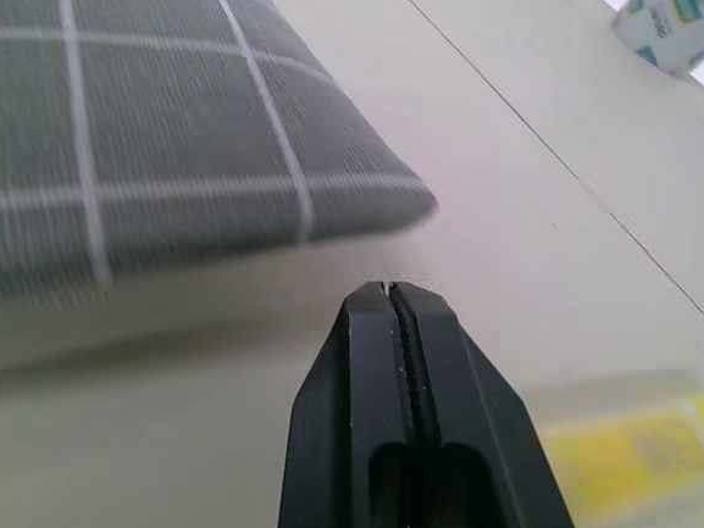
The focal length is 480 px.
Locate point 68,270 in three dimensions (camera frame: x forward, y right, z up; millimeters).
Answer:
(70, -41, -1)

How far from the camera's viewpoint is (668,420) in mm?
137

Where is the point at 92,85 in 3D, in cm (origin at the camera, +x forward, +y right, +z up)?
(8.7, -4.7, 3.2)

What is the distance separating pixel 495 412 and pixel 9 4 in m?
0.113

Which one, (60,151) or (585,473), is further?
(585,473)

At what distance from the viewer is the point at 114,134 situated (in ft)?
0.269

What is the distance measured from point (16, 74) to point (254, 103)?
42mm

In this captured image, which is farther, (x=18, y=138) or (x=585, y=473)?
(x=585, y=473)

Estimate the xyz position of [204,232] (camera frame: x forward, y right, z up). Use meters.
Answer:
(0.078, -0.024, 0.005)

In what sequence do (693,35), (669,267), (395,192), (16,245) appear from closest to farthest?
1. (16,245)
2. (395,192)
3. (669,267)
4. (693,35)

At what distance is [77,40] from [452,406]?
9.5cm

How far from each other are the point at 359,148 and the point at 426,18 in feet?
0.737

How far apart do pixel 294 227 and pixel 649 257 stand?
0.633 ft

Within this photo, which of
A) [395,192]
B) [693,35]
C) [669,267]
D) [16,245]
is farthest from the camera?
[693,35]

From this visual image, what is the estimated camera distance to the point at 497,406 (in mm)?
64

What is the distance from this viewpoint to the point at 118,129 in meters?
0.083

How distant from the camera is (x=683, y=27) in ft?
1.445

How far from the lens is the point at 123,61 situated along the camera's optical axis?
94mm

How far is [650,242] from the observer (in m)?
0.228

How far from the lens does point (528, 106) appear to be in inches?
10.63

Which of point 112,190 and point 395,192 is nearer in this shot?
point 112,190

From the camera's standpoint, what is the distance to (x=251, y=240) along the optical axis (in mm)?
84

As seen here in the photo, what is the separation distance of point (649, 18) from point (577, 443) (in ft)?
1.528
